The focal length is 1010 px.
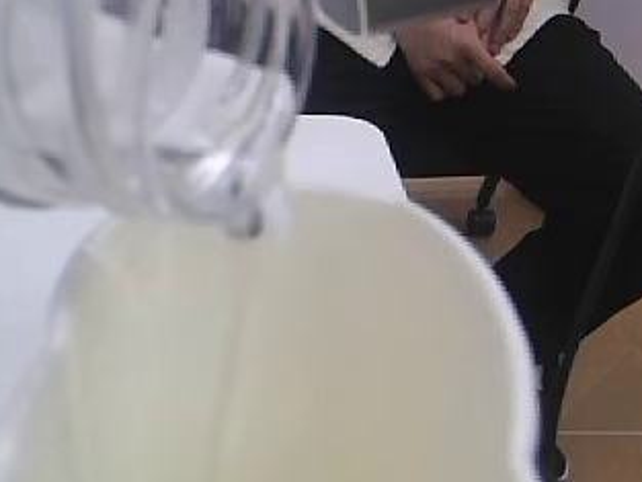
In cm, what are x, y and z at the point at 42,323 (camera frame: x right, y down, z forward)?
(-12.9, 3.8, 46.0)

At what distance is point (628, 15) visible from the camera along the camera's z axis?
6.521 ft

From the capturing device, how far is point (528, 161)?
1218mm

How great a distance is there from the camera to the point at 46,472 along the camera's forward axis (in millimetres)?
100

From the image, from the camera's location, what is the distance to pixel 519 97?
119.7cm

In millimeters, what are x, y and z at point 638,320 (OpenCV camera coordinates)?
(495, 125, 1632)

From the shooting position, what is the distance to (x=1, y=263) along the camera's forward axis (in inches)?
19.62

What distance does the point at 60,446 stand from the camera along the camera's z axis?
0.349 ft

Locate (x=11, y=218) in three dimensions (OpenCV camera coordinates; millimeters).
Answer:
(-168, -12, 536)

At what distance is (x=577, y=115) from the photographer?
1.182 m

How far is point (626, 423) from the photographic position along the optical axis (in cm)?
142.4

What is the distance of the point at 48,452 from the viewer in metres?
0.104
